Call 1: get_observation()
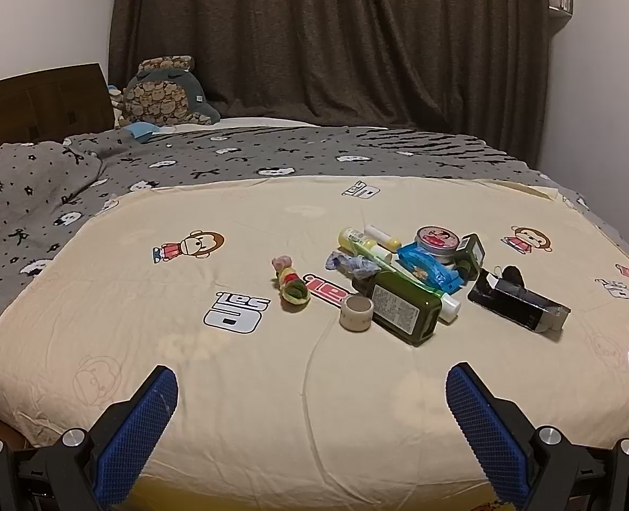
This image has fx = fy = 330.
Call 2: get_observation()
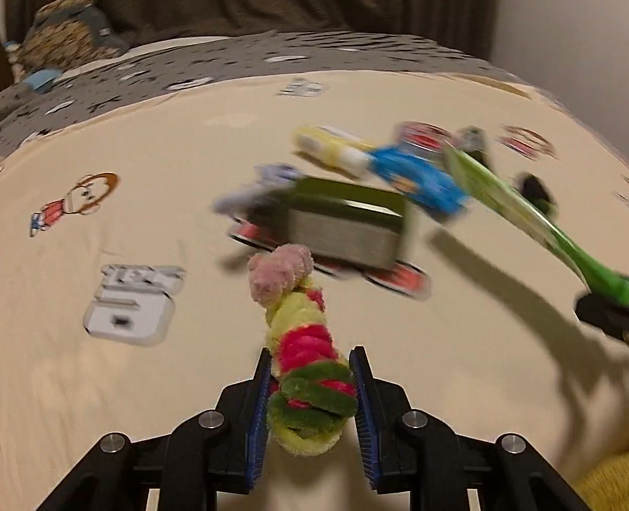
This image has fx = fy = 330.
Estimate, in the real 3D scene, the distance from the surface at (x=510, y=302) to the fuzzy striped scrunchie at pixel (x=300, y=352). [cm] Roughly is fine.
Looks like 17 cm.
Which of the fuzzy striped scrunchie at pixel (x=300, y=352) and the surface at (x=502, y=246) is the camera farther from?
The surface at (x=502, y=246) is more distant.
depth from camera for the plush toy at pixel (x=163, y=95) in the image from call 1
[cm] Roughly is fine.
146 cm or so.
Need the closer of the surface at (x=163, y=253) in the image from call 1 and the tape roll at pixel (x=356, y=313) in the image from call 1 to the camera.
The tape roll at pixel (x=356, y=313) in the image from call 1 sits closer.
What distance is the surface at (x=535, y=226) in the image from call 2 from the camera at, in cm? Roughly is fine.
About 15 cm.
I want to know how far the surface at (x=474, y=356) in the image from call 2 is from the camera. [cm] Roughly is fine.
I'd say 17 cm.
